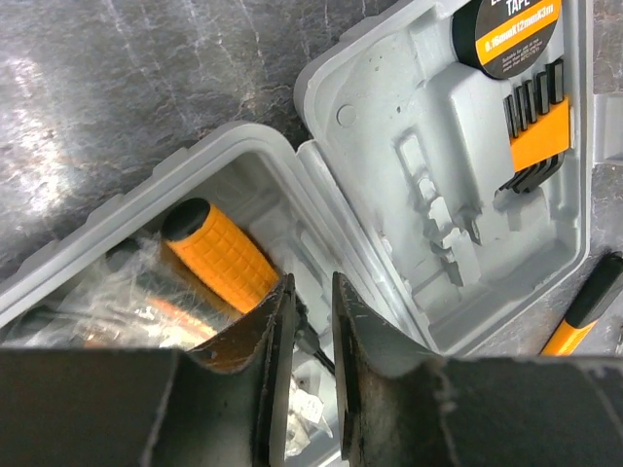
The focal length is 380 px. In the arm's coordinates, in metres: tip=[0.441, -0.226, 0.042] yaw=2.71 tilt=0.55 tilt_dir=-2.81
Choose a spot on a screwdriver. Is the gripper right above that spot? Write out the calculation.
Screwdriver: at (602, 287)
Spot straight below the gripper: (295, 262)
Error right in the picture ≈ 0.260 m
Error up in the picture ≈ -0.092 m
Picture right, in the arm's axes = (cos(yaw), sin(yaw)) = (cos(2.71), sin(2.71)) = (-0.908, 0.418)
Picture up, in the arm's axes = (-sin(yaw), cos(yaw)) = (-0.418, -0.908)
Move = error right × picture right + error up × picture up = 0.260 × (-0.908, 0.418) + (-0.092) × (-0.418, -0.908) = (-0.198, 0.192) m
Goal = tip + move = (0.441, -0.226) + (-0.198, 0.192) = (0.243, -0.034) m
Distance to move = √((-0.198)² + 0.192²) = 0.276 m
Lined up (within 0.02 m)? 0.276 ≥ 0.02, so no
